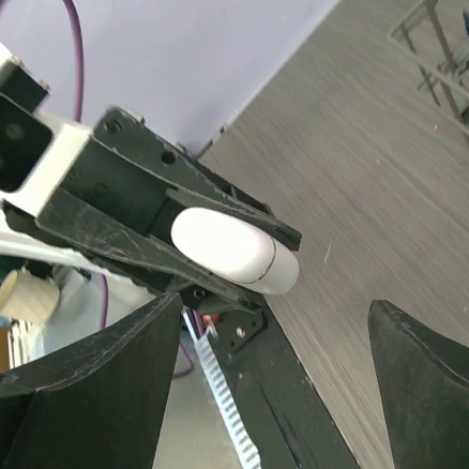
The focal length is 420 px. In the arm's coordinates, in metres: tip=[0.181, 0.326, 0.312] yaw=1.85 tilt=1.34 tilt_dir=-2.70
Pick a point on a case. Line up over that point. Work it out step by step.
Case: at (235, 250)
Going straight down, the gripper lands at: (464, 387)
Offset right in the image: about -0.010 m
Offset up in the image: about 0.022 m
Image right, in the arm's axes = (cos(yaw), sin(yaw)) = (cos(1.85), sin(1.85)) = (-0.276, 0.961)
Image up, in the arm's axes = (-sin(yaw), cos(yaw)) = (-0.961, -0.276)
Move = offset right * image right + offset up * image up = -0.010 * (-0.276, 0.961) + 0.022 * (-0.961, -0.276) = (-0.018, -0.016) m
Target = tip + move = (0.181, 0.326) + (-0.018, -0.016) = (0.163, 0.310) m
Distance to move = sqrt((-0.018)^2 + (-0.016)^2) = 0.024 m
Lined up already (within 0.02 m)? 0.024 >= 0.02, so no
